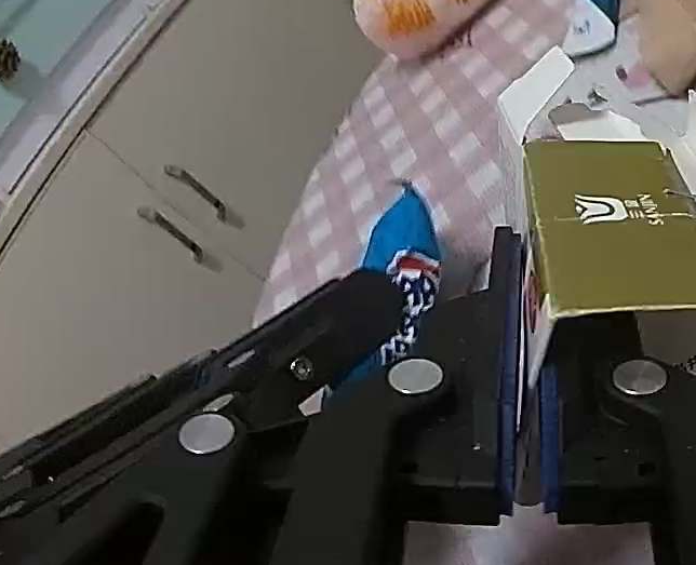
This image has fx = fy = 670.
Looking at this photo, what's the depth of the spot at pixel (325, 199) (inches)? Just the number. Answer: 11.9
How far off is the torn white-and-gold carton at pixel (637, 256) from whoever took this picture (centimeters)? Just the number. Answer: 9.5
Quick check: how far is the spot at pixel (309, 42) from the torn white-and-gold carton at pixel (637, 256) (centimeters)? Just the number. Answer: 98.9
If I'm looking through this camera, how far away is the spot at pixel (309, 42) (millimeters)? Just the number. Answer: 1006
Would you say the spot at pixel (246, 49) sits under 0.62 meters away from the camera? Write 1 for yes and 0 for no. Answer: 0
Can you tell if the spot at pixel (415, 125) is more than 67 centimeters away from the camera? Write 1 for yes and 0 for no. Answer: 0
